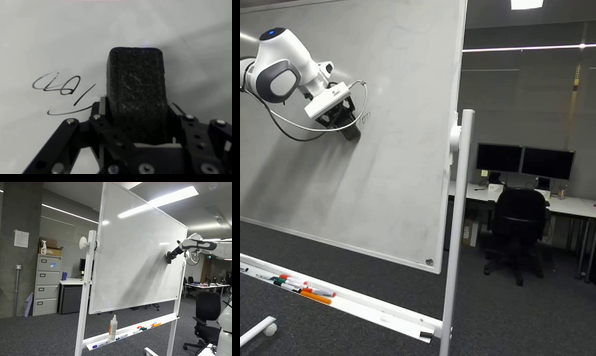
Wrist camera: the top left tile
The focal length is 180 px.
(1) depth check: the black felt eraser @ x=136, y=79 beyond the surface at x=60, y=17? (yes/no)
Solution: No
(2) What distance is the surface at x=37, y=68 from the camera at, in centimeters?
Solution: It's about 15.5 cm away.
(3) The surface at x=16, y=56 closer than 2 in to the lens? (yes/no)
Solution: No
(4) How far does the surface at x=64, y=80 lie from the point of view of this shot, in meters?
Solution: Roughly 0.165 m from the viewpoint.
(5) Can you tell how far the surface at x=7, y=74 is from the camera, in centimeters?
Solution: 14.2 cm from the camera.
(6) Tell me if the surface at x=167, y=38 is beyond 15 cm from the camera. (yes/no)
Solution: Yes
